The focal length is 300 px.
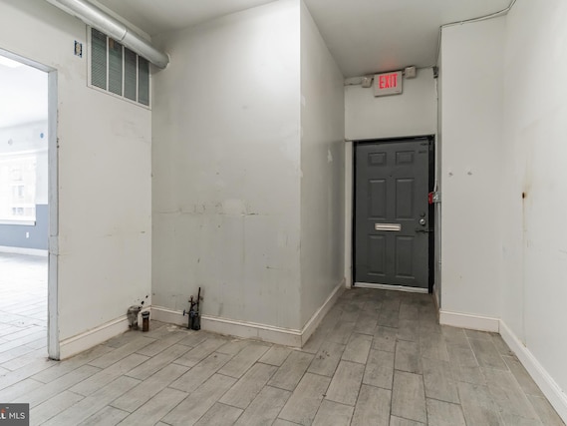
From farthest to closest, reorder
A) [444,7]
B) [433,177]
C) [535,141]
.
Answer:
[433,177] → [444,7] → [535,141]

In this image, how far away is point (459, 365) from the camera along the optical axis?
2303 millimetres

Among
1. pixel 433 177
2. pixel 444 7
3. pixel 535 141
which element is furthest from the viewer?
pixel 433 177

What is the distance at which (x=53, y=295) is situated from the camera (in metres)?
2.32

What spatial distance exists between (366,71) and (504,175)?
2.28 m

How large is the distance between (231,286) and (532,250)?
2.44 metres

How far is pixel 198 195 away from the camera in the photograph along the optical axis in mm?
2964

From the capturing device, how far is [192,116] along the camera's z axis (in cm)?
298

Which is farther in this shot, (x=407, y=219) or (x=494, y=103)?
(x=407, y=219)

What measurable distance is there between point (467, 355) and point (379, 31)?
3.18m

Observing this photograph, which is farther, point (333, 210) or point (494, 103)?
point (333, 210)

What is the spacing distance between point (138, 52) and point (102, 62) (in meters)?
0.32

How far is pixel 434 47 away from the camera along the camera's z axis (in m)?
3.54

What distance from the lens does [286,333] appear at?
8.60 feet

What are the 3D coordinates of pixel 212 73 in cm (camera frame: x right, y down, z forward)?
(-68, -134, 288)

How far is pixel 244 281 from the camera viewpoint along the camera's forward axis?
9.17 ft

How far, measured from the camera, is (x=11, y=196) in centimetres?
780

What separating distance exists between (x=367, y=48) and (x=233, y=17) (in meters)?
1.64

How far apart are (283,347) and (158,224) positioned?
1.77 m

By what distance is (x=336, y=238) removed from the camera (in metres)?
3.96

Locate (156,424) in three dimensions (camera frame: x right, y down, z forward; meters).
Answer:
(-0.69, 1.15, 1.63)

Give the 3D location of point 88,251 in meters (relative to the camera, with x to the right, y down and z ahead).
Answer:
(-1.67, 0.33, 2.55)

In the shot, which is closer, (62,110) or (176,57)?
(62,110)
